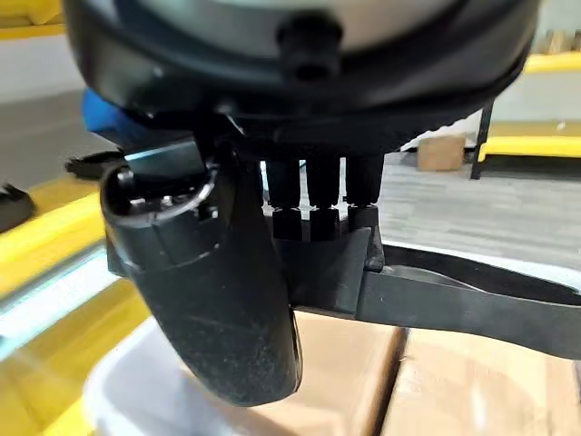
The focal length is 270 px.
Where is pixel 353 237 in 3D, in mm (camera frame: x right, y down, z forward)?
(25, 5, 108)

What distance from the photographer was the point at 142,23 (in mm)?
44

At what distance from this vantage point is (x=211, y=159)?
65mm

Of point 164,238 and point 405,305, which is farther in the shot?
point 405,305

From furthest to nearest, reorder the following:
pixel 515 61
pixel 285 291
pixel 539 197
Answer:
pixel 539 197
pixel 285 291
pixel 515 61

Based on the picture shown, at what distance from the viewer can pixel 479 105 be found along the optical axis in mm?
61

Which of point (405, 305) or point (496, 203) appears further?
point (496, 203)

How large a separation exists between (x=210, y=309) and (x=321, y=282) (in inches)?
1.79

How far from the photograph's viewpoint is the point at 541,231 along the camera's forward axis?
1.099 metres

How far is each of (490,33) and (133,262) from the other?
0.266 ft

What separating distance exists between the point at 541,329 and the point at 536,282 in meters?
0.057

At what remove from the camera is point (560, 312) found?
0.097 metres

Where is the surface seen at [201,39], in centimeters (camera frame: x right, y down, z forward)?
(-1.5, -3.2, 4.8)

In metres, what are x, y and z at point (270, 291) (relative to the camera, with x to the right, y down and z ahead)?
(-0.006, 0.020, 0.082)

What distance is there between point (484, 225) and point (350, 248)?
53.49 inches

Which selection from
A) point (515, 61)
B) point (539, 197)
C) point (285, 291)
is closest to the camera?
point (515, 61)

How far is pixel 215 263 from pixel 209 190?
18 mm

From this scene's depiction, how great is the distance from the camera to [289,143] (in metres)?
0.078

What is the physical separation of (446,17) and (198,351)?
0.301ft

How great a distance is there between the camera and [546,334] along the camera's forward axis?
96 mm

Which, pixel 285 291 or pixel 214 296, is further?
pixel 285 291

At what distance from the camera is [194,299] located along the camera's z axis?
0.220 feet

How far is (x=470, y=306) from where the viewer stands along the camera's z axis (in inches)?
3.94
